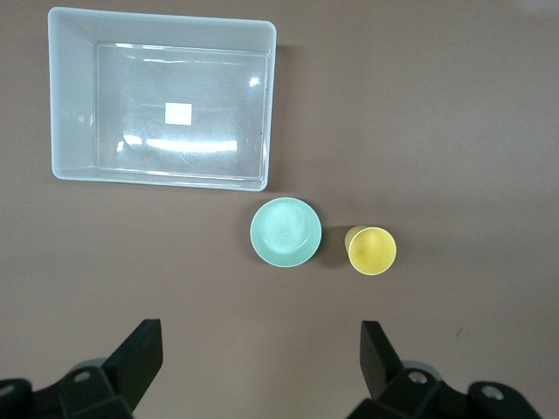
<question>Quick check: width of the mint-green bowl (inches)?</question>
<answer>4.9</answer>
<question>Could you work out the distance between the yellow cup @ <369, 244> and the mint-green bowl @ <286, 230> (inches)?</question>
<answer>6.0</answer>
